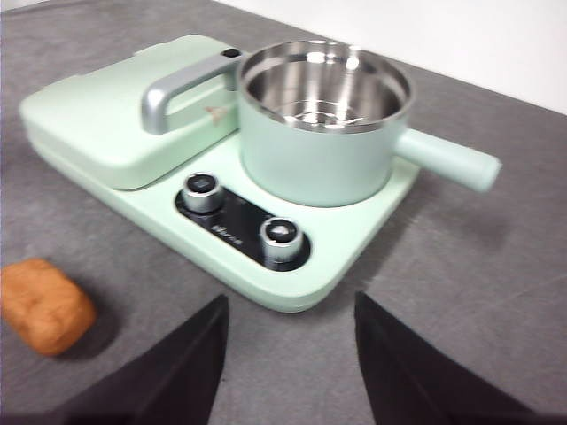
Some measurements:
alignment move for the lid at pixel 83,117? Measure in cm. Lining up the fingers on the lid at pixel 83,117 means moving them 19.6 cm left and 1.8 cm up.
